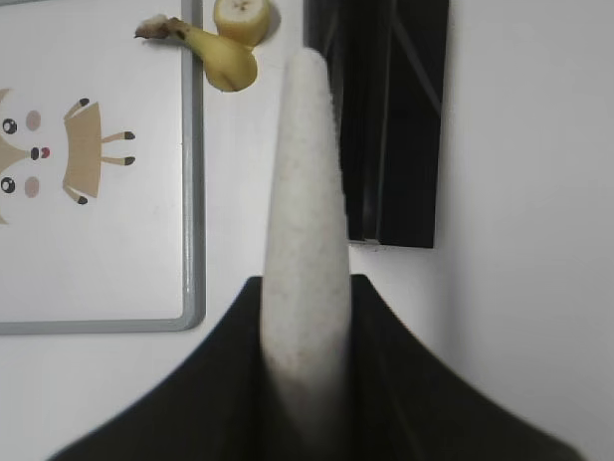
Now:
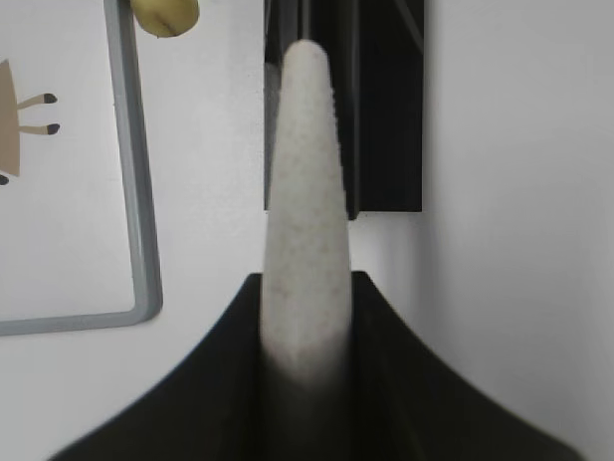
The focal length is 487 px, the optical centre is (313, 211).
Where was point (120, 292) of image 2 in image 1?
[170, 301]
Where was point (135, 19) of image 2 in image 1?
[205, 76]
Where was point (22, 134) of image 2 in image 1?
[103, 163]
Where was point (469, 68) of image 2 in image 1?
[480, 130]
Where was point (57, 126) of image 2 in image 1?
[132, 159]
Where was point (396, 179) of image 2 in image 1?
[414, 220]
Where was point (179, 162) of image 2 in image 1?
[230, 194]
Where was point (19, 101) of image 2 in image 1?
[103, 136]
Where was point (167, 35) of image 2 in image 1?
[229, 90]
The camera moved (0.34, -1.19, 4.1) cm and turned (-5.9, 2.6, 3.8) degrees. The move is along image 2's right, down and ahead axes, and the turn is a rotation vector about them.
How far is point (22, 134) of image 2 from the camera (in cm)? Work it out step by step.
Same point in image 1: (103, 163)
Lens distortion: small
Corrected for the turn = (103, 163) rotated by (5.9, -2.6, -3.8) degrees = (68, 126)
Disparity in x = 68 - 22 = 46 px
Pixels from centre = 68 - 313 = -245 px
Depth = (focal length · move right - pixels from centre · move ahead) / disparity = (487 · 0.34 - (-245) · 4.1) / 46 = (165.58 - (-1004.5)) / 46 = 1170.08 / 46 = 25.4 cm
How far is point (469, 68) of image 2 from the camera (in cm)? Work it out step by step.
Same point in image 1: (480, 130)
Lens distortion: small
Corrected for the turn = (480, 130) rotated by (5.9, -2.6, -3.8) degrees = (452, 69)
Disparity in x = 452 - 469 = -17 px
Pixels from centre = 452 - 313 = 139 px
Depth = (focal length · move right - pixels from centre · move ahead) / disparity = (487 · 0.34 - 139 · 4.1) / (-17) = (165.58 - 569.9) / (-17) = -404.32 / (-17) = 23.8 cm
